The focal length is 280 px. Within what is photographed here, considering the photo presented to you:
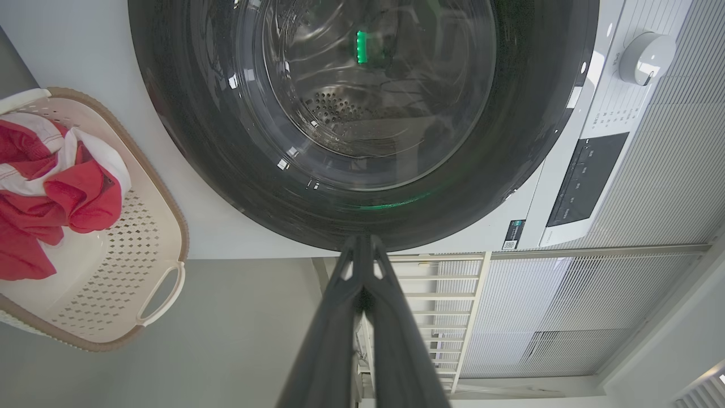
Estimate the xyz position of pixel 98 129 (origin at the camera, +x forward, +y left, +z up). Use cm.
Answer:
(32.5, 32.0, 8.2)

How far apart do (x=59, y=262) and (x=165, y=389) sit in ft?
1.211

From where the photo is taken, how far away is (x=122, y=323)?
35.6cm

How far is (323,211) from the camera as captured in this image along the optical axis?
16.05 inches

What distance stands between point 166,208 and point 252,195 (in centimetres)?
17.6

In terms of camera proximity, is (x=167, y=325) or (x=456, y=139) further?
(x=167, y=325)

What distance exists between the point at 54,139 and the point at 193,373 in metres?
0.606

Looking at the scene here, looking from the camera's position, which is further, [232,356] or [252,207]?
[232,356]

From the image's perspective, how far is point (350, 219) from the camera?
0.413 metres

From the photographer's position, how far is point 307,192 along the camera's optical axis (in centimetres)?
41.2

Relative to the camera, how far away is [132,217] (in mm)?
438

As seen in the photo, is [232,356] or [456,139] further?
[232,356]

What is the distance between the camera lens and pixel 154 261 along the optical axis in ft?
1.442

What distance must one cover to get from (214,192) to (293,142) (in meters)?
0.155

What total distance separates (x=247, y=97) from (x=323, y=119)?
0.346ft

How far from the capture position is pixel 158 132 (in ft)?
1.311

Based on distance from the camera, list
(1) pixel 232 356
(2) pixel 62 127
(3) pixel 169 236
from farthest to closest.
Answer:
(1) pixel 232 356 → (3) pixel 169 236 → (2) pixel 62 127

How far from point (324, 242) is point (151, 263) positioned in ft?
0.930

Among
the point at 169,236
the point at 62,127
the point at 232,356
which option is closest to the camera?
the point at 62,127

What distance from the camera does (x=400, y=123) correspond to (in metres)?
0.397

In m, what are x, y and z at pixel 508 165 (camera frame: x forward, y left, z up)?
(0.346, -0.186, 0.039)

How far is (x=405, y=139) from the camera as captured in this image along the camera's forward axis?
1.319 feet

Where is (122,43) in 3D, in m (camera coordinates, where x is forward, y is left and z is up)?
(0.343, 0.309, 0.199)
